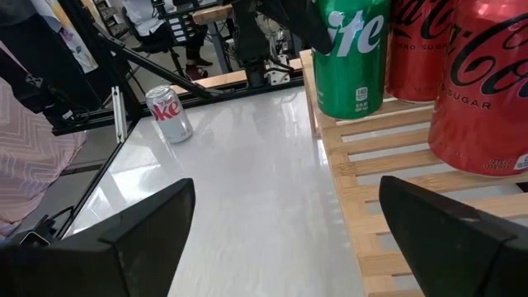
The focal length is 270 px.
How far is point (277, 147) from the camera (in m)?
0.54
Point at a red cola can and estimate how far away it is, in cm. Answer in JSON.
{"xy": [479, 128], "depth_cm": 16.2}
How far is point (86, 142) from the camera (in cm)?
275.2
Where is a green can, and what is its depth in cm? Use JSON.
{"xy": [349, 69], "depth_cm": 22.6}
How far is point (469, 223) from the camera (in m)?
0.07
